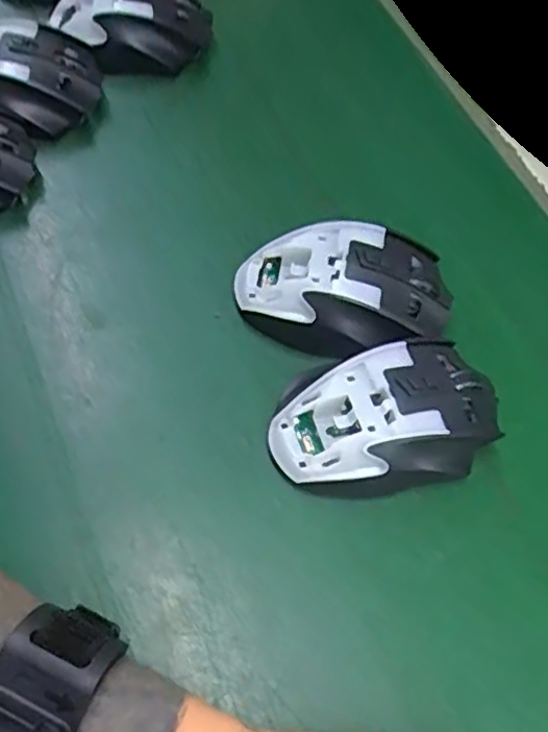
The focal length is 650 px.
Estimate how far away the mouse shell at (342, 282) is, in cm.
35.7
